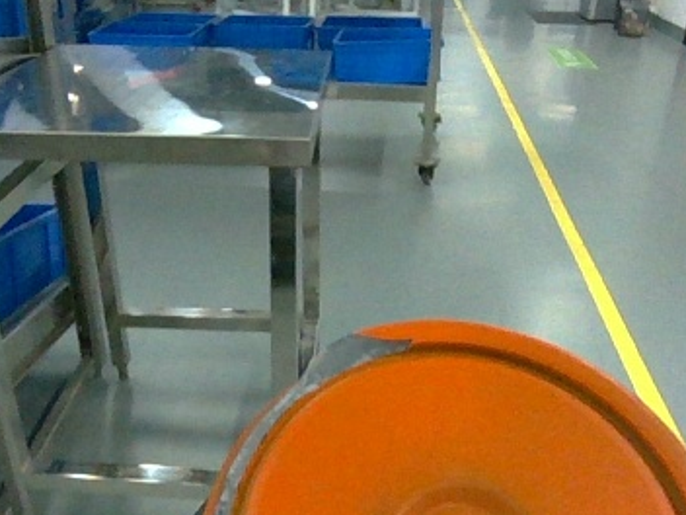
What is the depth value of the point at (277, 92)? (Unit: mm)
approximately 1258mm

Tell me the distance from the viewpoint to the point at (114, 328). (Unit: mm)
approximately 1823mm

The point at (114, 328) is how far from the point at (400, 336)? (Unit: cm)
approximately 184.2cm

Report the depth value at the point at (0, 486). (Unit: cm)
approximately 147.8cm

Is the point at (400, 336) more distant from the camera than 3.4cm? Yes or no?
yes

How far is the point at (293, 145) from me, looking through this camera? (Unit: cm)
approximately 103.2cm

